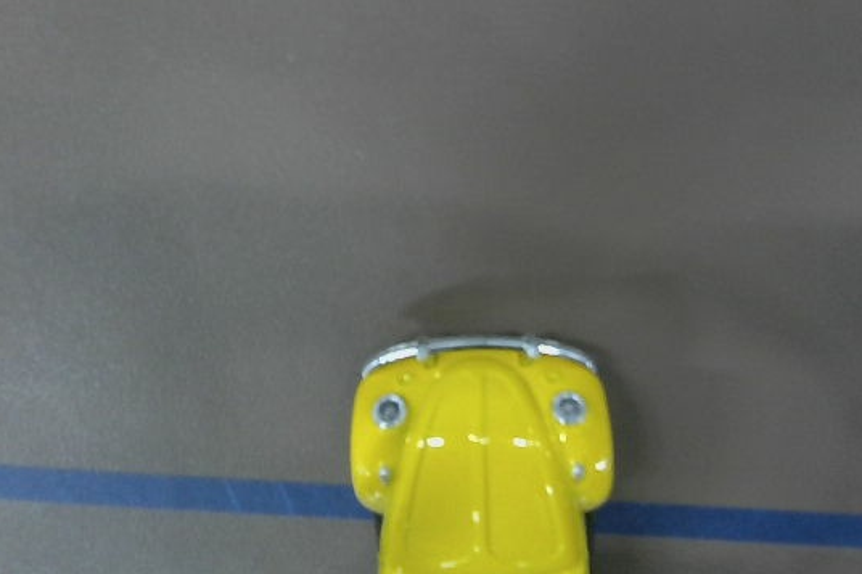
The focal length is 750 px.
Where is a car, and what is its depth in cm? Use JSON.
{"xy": [483, 449], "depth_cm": 13.0}
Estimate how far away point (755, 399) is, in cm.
15.4
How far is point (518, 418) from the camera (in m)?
0.13
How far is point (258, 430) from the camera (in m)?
0.16
